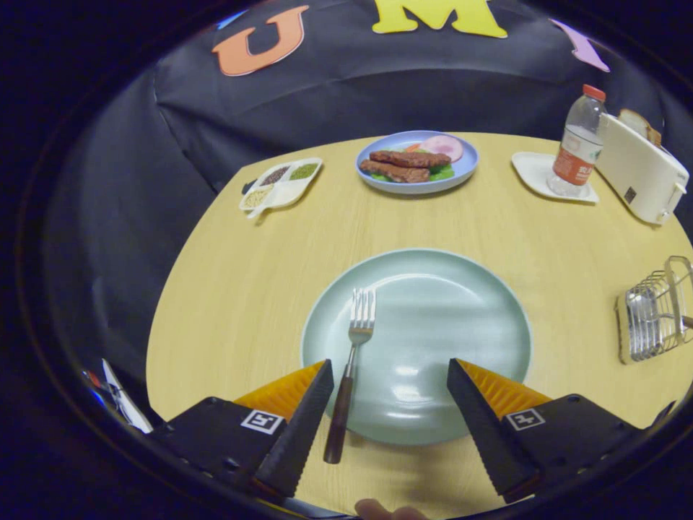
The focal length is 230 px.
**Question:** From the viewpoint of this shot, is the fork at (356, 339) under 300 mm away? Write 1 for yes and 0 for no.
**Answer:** 1

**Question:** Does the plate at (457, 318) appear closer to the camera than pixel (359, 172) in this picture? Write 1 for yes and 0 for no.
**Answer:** 1

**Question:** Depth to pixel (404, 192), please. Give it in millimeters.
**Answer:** It's 309 mm away.

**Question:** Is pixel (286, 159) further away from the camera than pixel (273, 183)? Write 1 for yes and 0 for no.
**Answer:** 1

